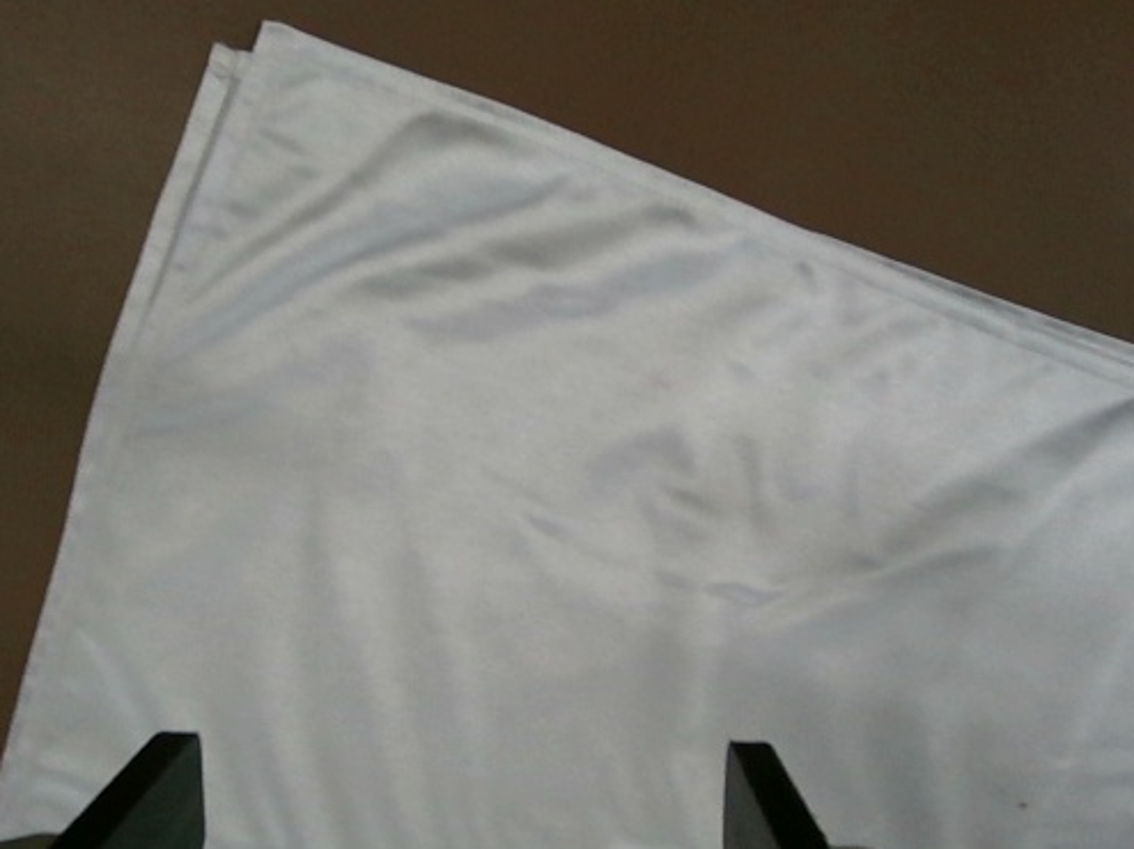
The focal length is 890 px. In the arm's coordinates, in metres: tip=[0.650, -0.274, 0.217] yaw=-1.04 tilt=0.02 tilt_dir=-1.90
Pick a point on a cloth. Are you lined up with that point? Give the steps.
Cloth: at (522, 471)
Where the gripper would land: (491, 538)
Error right in the picture ≈ 0.014 m
Error up in the picture ≈ 0.029 m
Picture right, in the arm's axes = (cos(yaw), sin(yaw)) = (cos(-1.04), sin(-1.04)) = (0.506, -0.862)
Picture up, in the arm's axes = (-sin(yaw), cos(yaw)) = (0.862, 0.506)
Move = error right * picture right + error up * picture up = 0.014 * (0.506, -0.862) + 0.029 * (0.862, 0.506) = (0.032, 0.003) m
Target = tip + move = (0.650, -0.274) + (0.032, 0.003) = (0.682, -0.271) m
Length of the move = sqrt(0.032^2 + 0.003^2) = 0.032 m
Lined up (within 0.02 m)? 0.032 >= 0.02, so no
